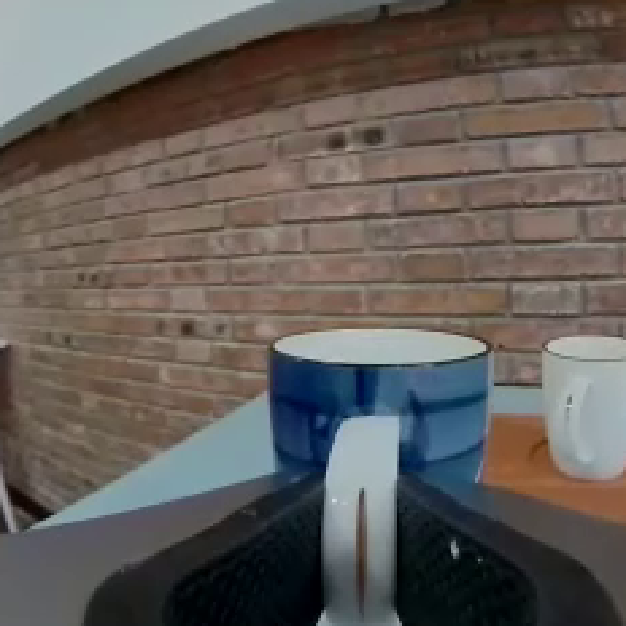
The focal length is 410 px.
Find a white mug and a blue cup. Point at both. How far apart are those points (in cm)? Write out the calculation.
White mug: at (592, 376), depth ≈ 23.3 cm
Blue cup: at (430, 381), depth ≈ 11.5 cm
Offset across the image ≈ 13.3 cm
Depth offset = 23.3 - 11.5 = 11.8 cm
Straight-line distance = sqrt(offset across the image^2 + depth offset^2) = sqrt(13.3^2 + 11.8^2) = 17.8 cm
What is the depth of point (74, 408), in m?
1.07
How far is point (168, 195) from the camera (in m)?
0.87
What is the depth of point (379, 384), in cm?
11.3
